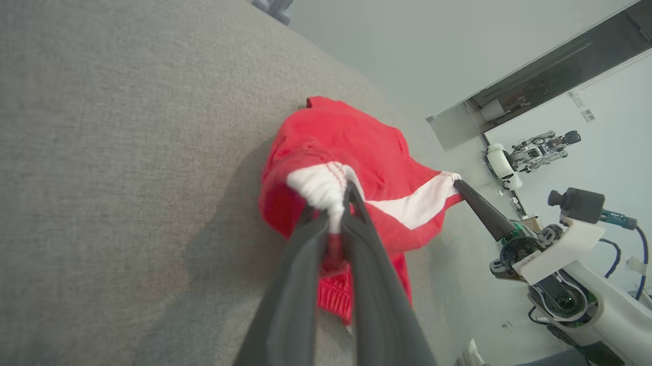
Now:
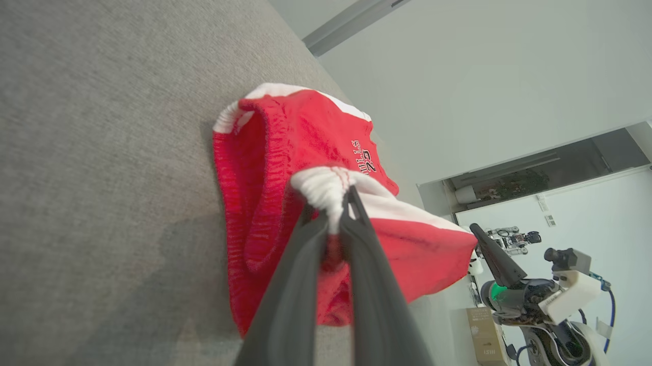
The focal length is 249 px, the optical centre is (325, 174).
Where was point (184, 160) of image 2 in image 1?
[117, 192]
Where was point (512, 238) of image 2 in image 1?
[549, 143]
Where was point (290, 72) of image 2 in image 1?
[231, 47]
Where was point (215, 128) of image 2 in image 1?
moved
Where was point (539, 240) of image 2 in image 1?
[578, 139]
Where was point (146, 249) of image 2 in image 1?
[100, 293]
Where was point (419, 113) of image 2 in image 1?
[415, 38]
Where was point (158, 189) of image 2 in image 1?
[95, 232]
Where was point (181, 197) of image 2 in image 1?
[124, 231]
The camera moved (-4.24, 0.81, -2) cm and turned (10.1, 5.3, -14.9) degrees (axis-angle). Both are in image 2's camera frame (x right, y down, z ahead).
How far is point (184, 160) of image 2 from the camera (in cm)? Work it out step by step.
In image 1: (117, 192)
Lens distortion: too large to triangulate
Depth ≈ 13.0 cm
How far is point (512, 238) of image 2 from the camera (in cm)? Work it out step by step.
In image 1: (549, 143)
Lens distortion: too large to triangulate
Depth ≈ 314.4 cm
